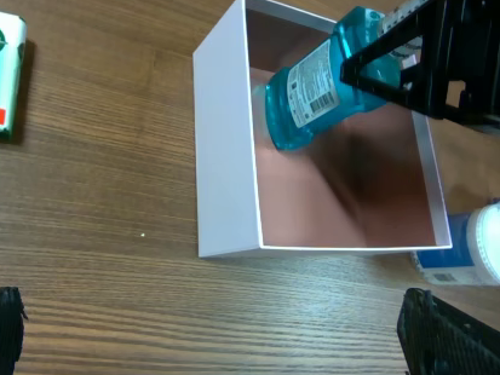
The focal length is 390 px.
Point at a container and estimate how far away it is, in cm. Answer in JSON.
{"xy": [490, 257], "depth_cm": 36.3}
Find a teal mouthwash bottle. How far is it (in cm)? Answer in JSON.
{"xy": [310, 101], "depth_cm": 32.8}
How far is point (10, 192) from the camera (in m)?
0.270
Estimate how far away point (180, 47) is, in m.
0.367
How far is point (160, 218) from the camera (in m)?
0.313
